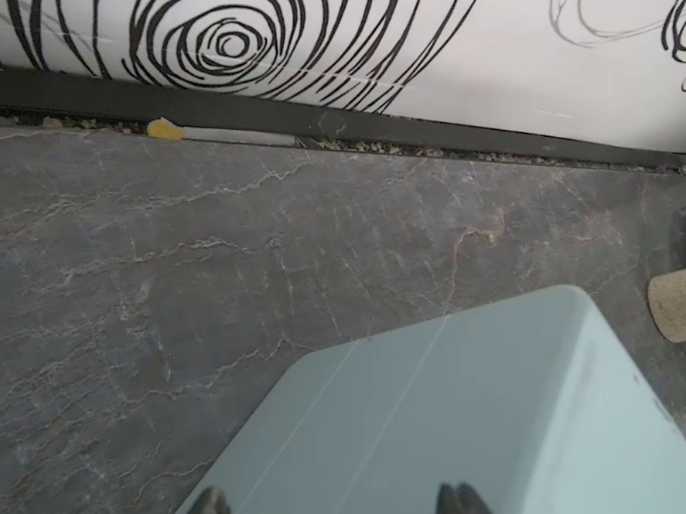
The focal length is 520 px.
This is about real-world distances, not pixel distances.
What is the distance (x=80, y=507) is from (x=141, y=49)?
202 millimetres

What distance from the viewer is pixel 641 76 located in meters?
0.505

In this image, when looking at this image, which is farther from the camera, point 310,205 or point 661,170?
point 661,170

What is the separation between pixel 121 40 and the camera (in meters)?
0.257

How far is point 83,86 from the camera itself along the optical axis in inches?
10.36

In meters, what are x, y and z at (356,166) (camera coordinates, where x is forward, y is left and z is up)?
(0.339, -0.008, 0.057)

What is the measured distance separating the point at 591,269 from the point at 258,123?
1.090 ft

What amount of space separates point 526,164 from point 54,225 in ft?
1.262

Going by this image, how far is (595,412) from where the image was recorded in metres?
0.131

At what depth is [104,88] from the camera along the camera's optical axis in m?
0.269

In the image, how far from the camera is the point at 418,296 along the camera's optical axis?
0.342 meters

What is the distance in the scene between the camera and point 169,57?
0.913 ft

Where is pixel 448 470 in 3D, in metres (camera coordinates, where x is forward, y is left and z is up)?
(0.128, -0.025, -0.047)

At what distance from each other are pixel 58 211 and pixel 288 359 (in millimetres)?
128

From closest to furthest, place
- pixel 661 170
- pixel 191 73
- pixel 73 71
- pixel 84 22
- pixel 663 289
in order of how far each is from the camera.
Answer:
1. pixel 84 22
2. pixel 73 71
3. pixel 191 73
4. pixel 663 289
5. pixel 661 170

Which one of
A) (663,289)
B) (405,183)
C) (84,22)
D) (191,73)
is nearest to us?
(84,22)

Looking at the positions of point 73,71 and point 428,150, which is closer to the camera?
point 73,71

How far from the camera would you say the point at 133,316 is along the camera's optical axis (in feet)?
0.769

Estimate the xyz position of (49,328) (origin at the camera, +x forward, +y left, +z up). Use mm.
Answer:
(214, 120, -27)

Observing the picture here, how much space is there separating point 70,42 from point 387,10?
0.174 meters

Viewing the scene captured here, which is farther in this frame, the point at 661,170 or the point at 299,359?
the point at 661,170

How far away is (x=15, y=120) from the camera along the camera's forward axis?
0.237 metres

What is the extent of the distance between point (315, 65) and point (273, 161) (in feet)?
0.238
